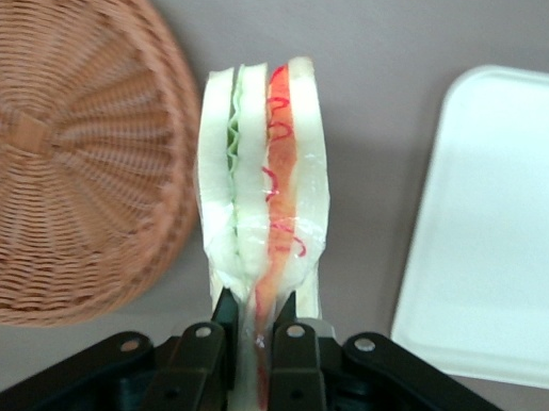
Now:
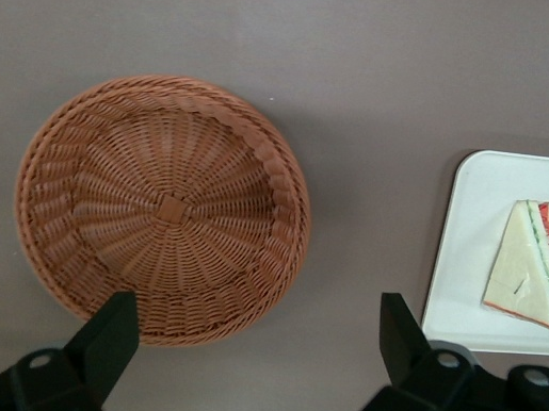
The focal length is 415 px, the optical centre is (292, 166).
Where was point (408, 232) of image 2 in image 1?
[374, 190]
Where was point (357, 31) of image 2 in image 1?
out of view
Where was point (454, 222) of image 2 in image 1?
[442, 178]
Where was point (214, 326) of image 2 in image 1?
[80, 301]
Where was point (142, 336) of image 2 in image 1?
out of view
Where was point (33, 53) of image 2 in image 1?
out of view
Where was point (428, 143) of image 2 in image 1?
[402, 55]
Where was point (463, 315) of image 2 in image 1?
[454, 319]
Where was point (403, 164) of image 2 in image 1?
[365, 86]
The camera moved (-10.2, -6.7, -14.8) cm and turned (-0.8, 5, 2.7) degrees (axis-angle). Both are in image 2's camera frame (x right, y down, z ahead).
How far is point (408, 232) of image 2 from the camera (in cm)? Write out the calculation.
Same point in image 1: (374, 190)
Lens distortion: small
Corrected for the turn = (374, 190) rotated by (0.8, -5, -2.7) degrees = (338, 181)
Shift in x = 338 - 408 = -70 px
Pixels from centre = 338 - 292 = 46 px
Depth = (focal length * move right - pixels from centre * move ahead) / shift = (415 * (-10.2) - 46 * (-14.8)) / (-70) = (-4233 - (-680.8)) / (-70) = -3552.2 / (-70) = 50.7 cm
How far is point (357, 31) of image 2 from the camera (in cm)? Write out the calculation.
Same point in image 1: out of view, so can't triangulate
Depth: about 43.6 cm
